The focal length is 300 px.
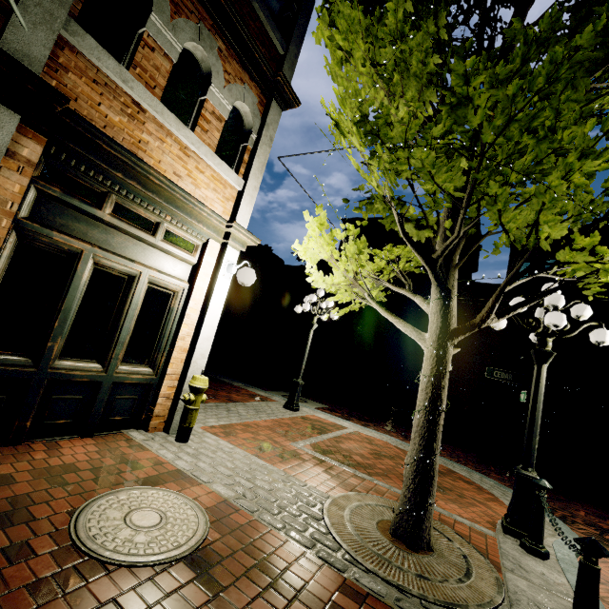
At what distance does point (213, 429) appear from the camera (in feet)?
17.7

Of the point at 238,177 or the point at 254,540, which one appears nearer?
the point at 254,540

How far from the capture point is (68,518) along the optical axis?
240 centimetres

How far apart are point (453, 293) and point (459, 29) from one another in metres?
111

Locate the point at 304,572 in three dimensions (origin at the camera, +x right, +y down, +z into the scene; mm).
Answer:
(-4, 2179, 2477)

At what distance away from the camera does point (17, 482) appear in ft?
8.77

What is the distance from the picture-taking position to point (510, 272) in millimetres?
2934

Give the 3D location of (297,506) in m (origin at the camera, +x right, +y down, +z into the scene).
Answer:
(-0.08, 2.29, 3.45)

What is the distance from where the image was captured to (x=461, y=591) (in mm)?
2695

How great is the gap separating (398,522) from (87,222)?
4912mm

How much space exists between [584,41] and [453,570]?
14.0ft

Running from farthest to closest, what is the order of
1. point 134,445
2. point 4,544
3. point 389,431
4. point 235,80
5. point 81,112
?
1. point 389,431
2. point 235,80
3. point 134,445
4. point 81,112
5. point 4,544

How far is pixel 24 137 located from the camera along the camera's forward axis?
2.87 m

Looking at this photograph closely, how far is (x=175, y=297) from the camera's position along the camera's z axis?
4.72 meters

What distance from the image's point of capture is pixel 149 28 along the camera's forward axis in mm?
3656

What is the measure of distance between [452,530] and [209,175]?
5.94 metres

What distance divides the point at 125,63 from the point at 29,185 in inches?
74.1

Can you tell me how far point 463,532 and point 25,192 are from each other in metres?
6.38

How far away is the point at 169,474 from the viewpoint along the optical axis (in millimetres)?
3482

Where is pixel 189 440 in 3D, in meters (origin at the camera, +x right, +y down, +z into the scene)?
(-1.72, 2.04, 4.57)

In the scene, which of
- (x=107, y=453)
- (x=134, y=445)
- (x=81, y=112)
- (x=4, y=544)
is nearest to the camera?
(x=4, y=544)

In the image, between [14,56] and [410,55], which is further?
[410,55]

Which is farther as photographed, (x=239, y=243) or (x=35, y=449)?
(x=239, y=243)
